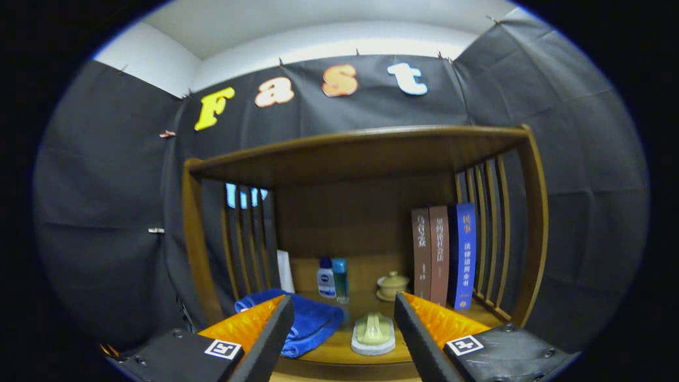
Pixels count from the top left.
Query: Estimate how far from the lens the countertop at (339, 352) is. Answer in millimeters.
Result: 262 millimeters
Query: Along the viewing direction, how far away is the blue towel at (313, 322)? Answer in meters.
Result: 0.307 meters
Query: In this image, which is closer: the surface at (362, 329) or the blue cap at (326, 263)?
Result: The surface at (362, 329)
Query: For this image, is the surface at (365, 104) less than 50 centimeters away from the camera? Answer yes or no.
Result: No
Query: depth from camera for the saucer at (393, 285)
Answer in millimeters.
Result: 451 millimeters
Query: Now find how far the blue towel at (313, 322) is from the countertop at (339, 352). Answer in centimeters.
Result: 8.1 centimeters
